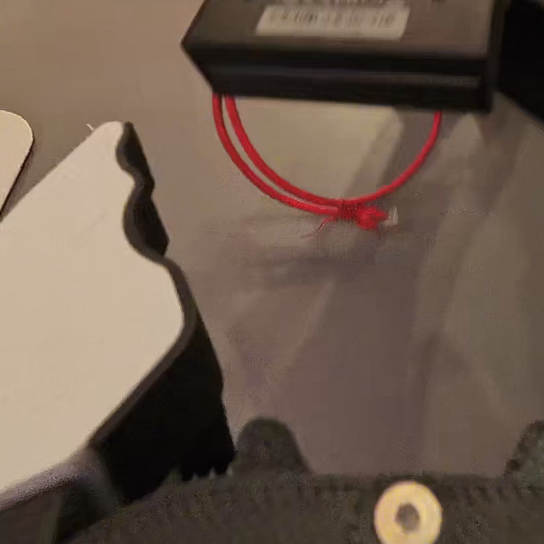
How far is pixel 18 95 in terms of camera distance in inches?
17.55

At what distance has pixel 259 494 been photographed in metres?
0.059

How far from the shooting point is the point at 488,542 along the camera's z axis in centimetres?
5.1

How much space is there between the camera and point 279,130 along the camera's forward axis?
1.421 ft

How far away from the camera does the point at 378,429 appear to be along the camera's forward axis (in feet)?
1.142

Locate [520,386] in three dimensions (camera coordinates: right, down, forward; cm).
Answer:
(16.3, 7.4, 35.2)

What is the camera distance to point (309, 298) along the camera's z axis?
0.380 metres

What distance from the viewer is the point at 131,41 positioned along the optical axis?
1.535ft

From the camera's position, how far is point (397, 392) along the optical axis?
355 millimetres

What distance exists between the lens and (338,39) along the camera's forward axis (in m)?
0.125
